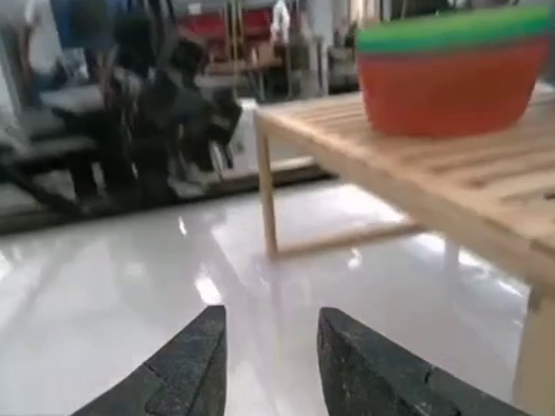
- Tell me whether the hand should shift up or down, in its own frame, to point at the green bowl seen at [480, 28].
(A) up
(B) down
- (A)
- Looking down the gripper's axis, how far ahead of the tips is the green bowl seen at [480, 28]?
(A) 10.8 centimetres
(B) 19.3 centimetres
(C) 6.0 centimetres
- (B)
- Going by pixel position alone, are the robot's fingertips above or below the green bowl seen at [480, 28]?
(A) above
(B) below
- (B)
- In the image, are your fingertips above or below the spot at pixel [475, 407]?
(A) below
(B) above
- (B)
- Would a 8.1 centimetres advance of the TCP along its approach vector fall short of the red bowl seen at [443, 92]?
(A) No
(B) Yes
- (B)
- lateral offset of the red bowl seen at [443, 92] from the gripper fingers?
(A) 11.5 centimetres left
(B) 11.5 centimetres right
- (B)
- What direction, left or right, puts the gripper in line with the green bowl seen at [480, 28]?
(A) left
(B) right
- (B)
